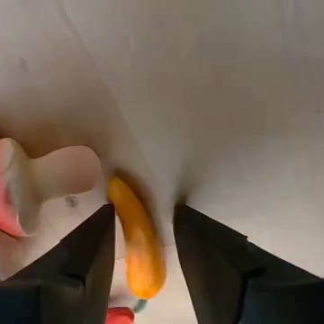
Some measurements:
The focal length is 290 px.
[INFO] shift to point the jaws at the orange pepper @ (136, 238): Left 6 mm and down 4 mm.
